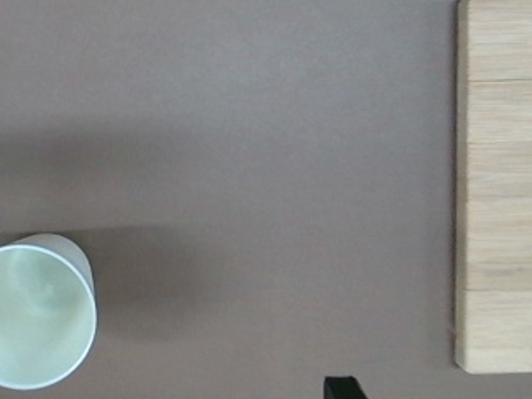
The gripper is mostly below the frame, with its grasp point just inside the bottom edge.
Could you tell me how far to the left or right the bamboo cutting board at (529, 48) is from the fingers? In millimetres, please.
Roughly 228 millimetres to the right.

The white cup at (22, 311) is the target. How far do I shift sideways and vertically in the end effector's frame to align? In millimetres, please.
Go 84 millimetres to the left and 63 millimetres down.

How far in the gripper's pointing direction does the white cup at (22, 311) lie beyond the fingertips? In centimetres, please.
22.8 centimetres from the fingertips.

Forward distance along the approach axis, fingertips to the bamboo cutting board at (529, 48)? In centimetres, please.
23.3 centimetres.

